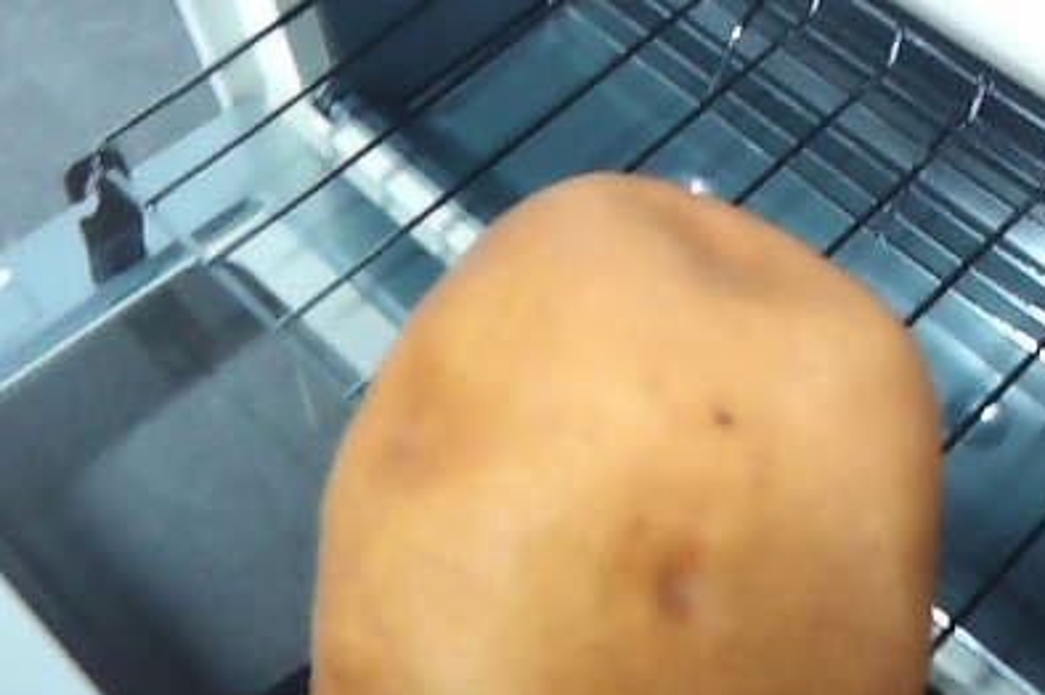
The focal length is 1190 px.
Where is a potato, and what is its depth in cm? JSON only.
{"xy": [621, 630], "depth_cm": 8.9}
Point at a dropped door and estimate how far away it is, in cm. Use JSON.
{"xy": [67, 497], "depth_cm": 31.8}
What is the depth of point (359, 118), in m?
0.317
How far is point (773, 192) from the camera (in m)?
0.332
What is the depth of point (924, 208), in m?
0.333
